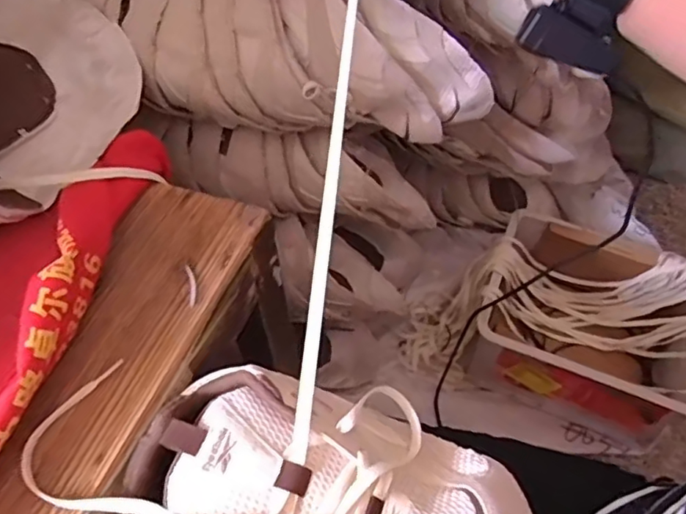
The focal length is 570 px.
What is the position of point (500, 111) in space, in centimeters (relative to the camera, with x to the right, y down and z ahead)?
(21.5, -19.9, 76.8)

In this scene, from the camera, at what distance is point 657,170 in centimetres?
116.4

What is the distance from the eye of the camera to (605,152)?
1112 mm

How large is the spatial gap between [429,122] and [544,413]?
1.598 ft

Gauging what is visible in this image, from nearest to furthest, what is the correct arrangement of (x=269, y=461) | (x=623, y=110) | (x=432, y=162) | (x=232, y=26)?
(x=269, y=461), (x=232, y=26), (x=432, y=162), (x=623, y=110)

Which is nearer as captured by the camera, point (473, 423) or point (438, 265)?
point (473, 423)

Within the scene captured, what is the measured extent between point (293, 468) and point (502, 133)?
60.7 cm

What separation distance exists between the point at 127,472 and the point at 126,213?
0.644 ft

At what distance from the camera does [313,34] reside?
536 mm

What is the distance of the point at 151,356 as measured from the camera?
1.276ft

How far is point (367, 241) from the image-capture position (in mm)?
951

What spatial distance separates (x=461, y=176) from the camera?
0.92 meters

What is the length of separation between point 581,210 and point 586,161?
16.5 centimetres

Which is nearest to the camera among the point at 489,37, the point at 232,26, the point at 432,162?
the point at 232,26

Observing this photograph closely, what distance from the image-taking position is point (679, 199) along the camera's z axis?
1.15m

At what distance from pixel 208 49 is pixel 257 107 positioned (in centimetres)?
7.1

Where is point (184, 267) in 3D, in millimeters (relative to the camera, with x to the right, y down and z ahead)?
(-117, 7, 428)

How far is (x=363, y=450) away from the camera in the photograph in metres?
0.34

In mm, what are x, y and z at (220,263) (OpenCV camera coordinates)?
(-91, 5, 431)

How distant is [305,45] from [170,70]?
0.417ft

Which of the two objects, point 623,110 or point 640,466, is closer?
point 640,466

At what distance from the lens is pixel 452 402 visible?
813 mm

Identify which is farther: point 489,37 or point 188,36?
point 489,37
